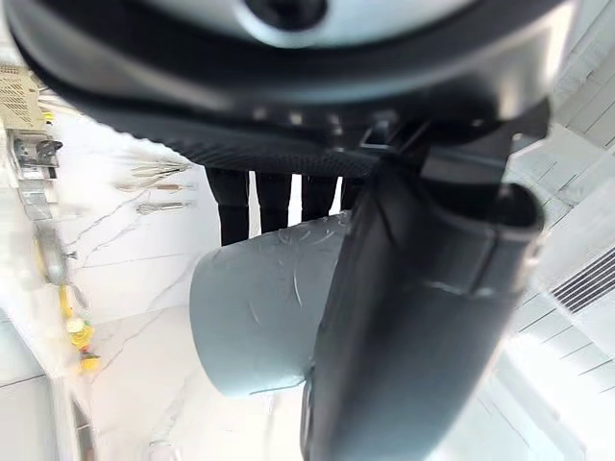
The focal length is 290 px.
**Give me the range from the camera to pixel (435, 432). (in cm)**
6.3 cm

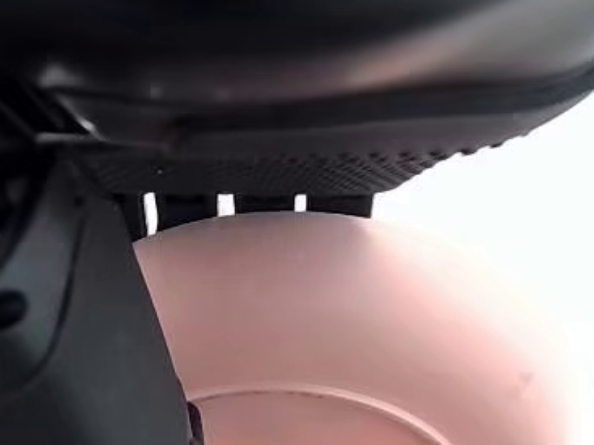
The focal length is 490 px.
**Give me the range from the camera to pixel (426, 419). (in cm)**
11.3 cm

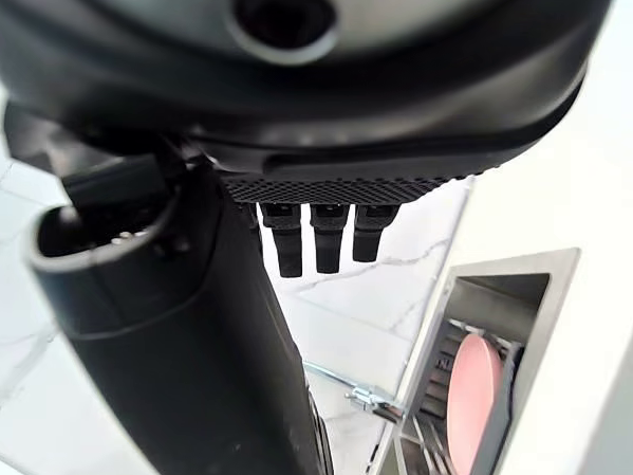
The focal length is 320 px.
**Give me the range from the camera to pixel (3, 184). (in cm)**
64.2 cm

